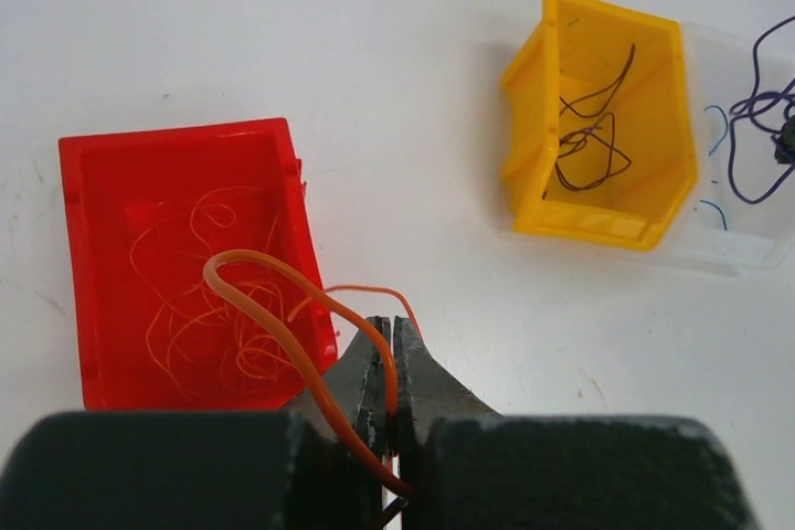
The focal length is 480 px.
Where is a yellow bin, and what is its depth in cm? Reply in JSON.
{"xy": [597, 60], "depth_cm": 40.7}
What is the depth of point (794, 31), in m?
0.534
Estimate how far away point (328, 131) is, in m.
0.376
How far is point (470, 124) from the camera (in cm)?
40.5
